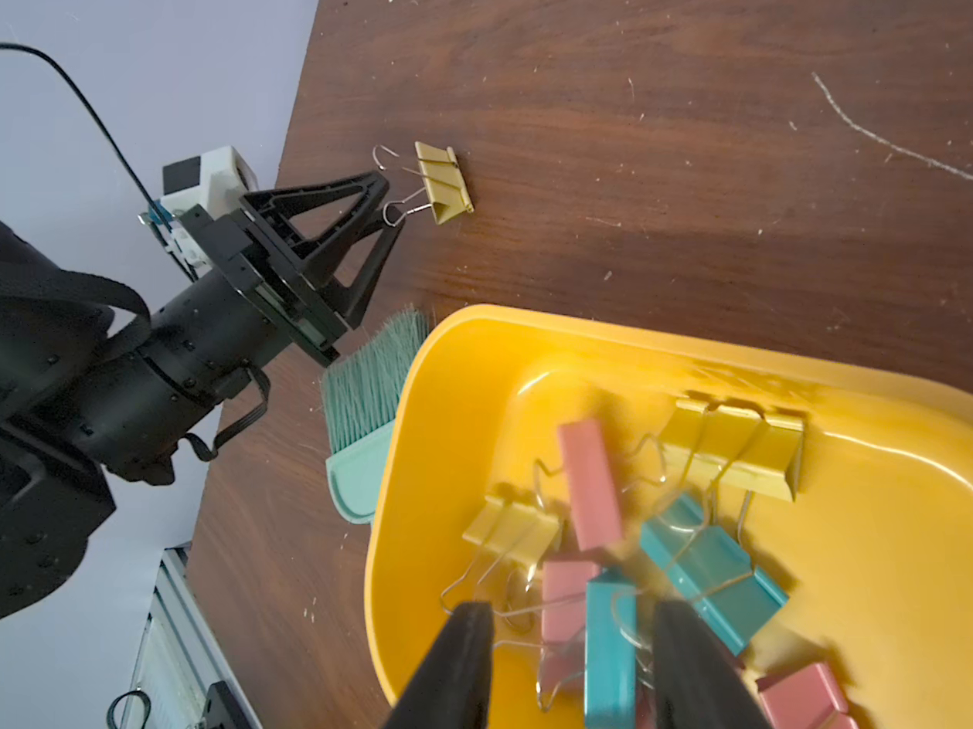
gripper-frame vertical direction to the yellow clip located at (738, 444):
down
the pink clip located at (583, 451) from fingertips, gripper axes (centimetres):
right: 1.7, then down: 6.1, then forward: 12.7
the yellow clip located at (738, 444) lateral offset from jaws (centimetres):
right: 7.2
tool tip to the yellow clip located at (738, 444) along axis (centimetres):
9.7
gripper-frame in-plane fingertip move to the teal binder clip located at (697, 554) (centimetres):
right: 5.7, then down: 7.0
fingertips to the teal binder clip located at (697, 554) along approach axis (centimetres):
8.2
